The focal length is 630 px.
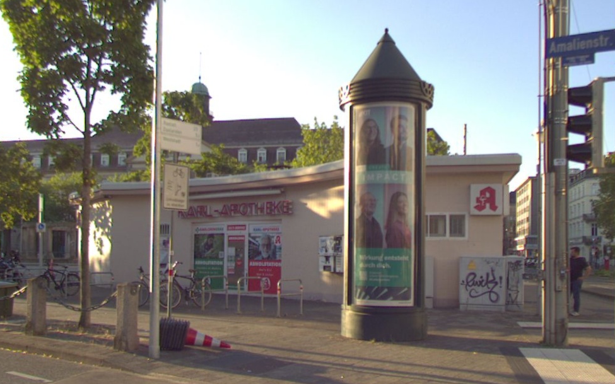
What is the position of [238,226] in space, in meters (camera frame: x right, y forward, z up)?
(-2.40, 21.67, -1.18)

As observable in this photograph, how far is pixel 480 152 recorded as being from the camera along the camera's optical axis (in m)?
16.7

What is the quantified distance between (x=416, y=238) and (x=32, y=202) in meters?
23.6

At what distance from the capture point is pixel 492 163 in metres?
16.6

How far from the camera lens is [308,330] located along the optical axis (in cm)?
1147

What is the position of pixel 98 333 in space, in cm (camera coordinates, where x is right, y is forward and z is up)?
(-368, 1083, -243)

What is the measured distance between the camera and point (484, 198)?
16765mm

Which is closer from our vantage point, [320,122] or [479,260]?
[479,260]

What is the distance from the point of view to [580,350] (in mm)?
9170

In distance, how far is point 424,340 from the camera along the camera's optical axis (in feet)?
34.6

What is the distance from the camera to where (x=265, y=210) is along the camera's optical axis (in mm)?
20734

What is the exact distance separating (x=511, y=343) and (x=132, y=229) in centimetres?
1714

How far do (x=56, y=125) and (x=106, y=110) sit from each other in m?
0.94

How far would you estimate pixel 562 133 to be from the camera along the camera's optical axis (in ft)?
34.2

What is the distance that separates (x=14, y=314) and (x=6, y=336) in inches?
156

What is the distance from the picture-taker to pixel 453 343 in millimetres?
10112

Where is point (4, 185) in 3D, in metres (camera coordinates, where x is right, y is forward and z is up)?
(-15.14, 31.06, 0.32)

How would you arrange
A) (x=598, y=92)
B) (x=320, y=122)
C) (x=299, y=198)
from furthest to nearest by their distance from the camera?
1. (x=320, y=122)
2. (x=299, y=198)
3. (x=598, y=92)

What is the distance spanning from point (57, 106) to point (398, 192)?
245 inches

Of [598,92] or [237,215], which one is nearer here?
[598,92]

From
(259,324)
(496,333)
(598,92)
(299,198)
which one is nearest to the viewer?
(598,92)

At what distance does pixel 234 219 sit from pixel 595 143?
16.6 metres

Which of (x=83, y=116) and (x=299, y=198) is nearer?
(x=83, y=116)
